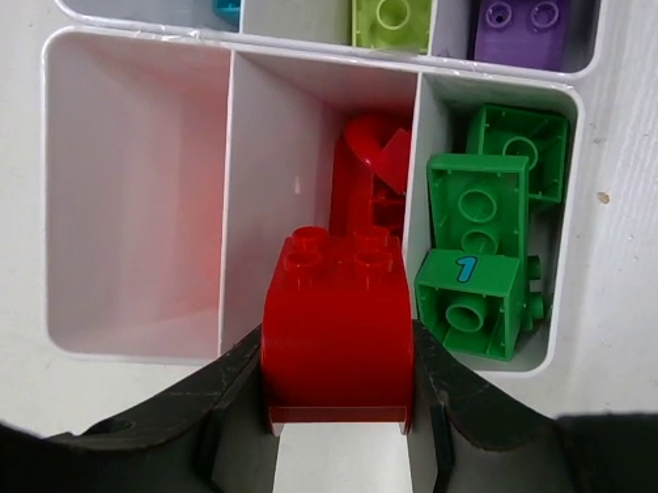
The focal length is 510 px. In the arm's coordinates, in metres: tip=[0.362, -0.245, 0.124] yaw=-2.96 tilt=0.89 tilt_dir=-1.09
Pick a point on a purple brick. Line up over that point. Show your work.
Purple brick: pixel (525, 1)
Where the gripper would land: (428, 294)
Gap right in the picture ≈ 0.048 m
Gap up in the picture ≈ 0.111 m
Picture right, in the arm's axes = (cos(yaw), sin(yaw)) = (cos(-2.96), sin(-2.96)) = (-0.984, -0.181)
Picture up, in the arm's axes = (-sin(yaw), cos(yaw)) = (0.181, -0.984)
Move = gap right × picture right + gap up × picture up = 0.048 × (-0.984, -0.181) + 0.111 × (0.181, -0.984) = (-0.027, -0.118) m
New position = tip + move = (0.362, -0.245) + (-0.027, -0.118) = (0.335, -0.363) m
Length of the move = √((-0.027)² + (-0.118)²) = 0.121 m
Lined up to begin with (within 0.02 m)? 0.121 ≥ 0.02, so no
